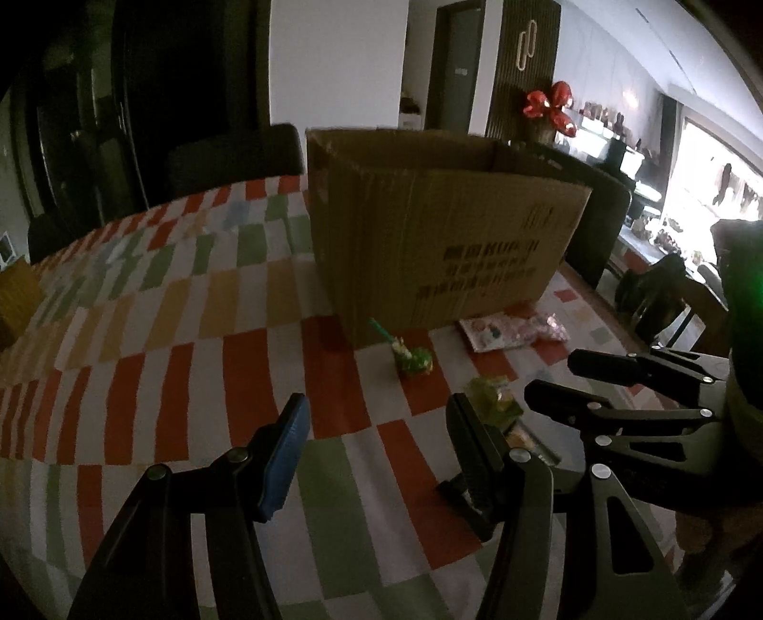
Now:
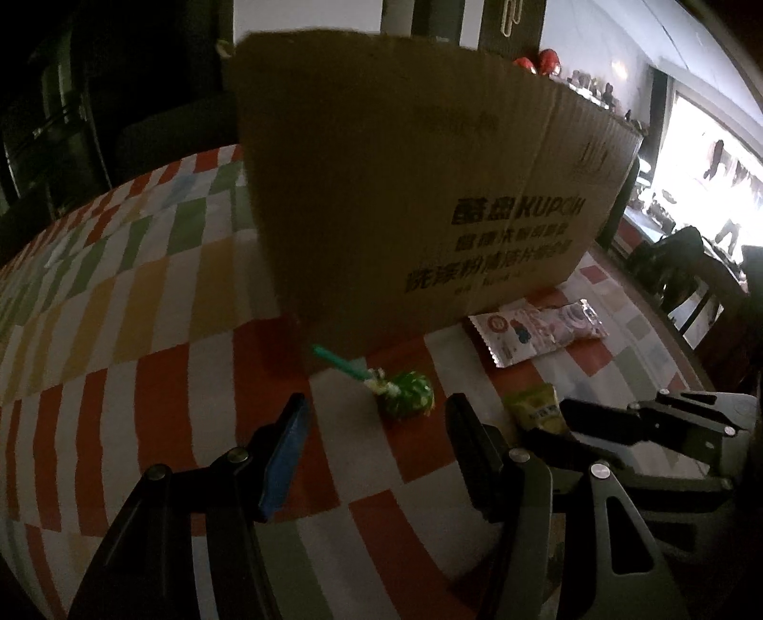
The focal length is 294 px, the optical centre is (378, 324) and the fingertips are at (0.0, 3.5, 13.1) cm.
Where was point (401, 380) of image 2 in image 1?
[412, 350]
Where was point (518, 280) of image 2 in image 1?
[493, 296]
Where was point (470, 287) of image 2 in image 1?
[458, 298]
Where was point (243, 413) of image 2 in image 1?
[309, 373]
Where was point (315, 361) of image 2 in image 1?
[357, 342]
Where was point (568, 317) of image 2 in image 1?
[533, 323]
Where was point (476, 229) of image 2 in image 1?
[457, 262]
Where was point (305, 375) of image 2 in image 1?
[351, 350]
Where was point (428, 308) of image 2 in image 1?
[430, 311]
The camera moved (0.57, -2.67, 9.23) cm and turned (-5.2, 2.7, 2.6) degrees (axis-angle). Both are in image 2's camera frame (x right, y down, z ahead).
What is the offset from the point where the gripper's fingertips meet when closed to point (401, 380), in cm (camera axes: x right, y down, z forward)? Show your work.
Match in image 1: (412, 350)
Lens distortion: small
Corrected for the turn = (412, 350) rotated by (5.2, -2.7, -2.6) degrees = (398, 322)
Shift in y = 322 - 380 = -58 px
Pixels from centre = 322 - 324 = -2 px
Depth = (focal length × move down - pixels from centre × move ahead) / shift = (294 × (-2.67) - (-2) × 9.23) / (-58) = (-784.98 - (-18.46)) / (-58) = -766.52 / (-58) = 13.2 cm
Right of the camera = (x - centre x) × depth / focal length = (401 - 378) × 13.2 / 294 = 1.0 cm
Down from the camera = (y - centre y) × depth / focal length = (380 - 324) × 13.2 / 294 = 2.5 cm
From the fingertips = (right, down, depth) - fingertips = (1.0, 2.5, 13.2) - (0.0, 3.5, 13.1) = (1.0, -1.0, 0.1) cm
Would closing now pinch that exact spot? yes
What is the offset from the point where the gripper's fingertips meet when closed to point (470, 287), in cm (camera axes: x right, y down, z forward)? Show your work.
Match in image 1: (458, 298)
Lens distortion: small
Corrected for the turn = (458, 298) rotated by (5.2, -2.7, -2.6) degrees = (442, 268)
Shift in x = 442 - 470 = -28 px
Pixels from centre = 442 - 378 = 64 px
Depth = (focal length × move right - pixels from centre × move ahead) / shift = (294 × 0.57 - 64 × 9.23) / (-28) = (167.58 - 590.72) / (-28) = -423.14 / (-28) = 15.1 cm
Right of the camera ≈ 5.0 cm
Down from the camera ≈ -2.0 cm
From the fingertips = (right, down, depth) - fingertips = (5.0, -2.0, 15.1) - (0.0, 3.5, 13.1) = (5.0, -5.5, 2.0) cm
Would closing now pinch that exact spot? no
